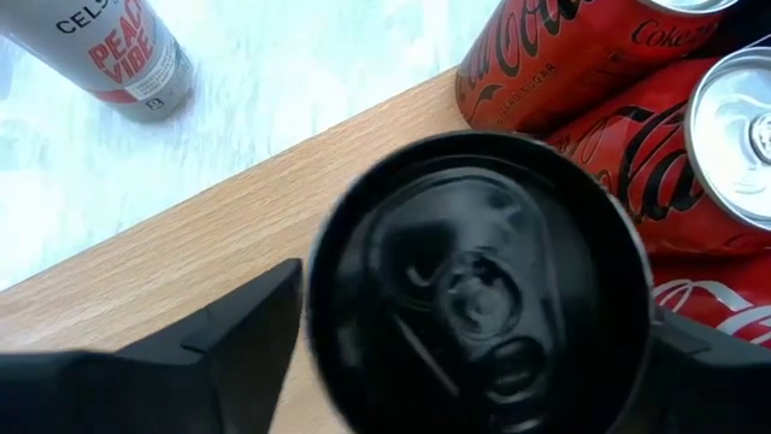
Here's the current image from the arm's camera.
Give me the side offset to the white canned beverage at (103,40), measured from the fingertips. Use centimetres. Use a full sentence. Seen from the wrist camera, the white canned beverage at (103,40) is offset from the fingertips by 13.3 cm to the left.
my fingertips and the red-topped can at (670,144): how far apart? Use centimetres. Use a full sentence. The separation between the fingertips and the red-topped can at (670,144) measures 8.1 cm.
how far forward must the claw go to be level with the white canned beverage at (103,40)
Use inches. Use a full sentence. In the pointing direction, the distance still to close between the jaws and the white canned beverage at (103,40) is 3.5 in.
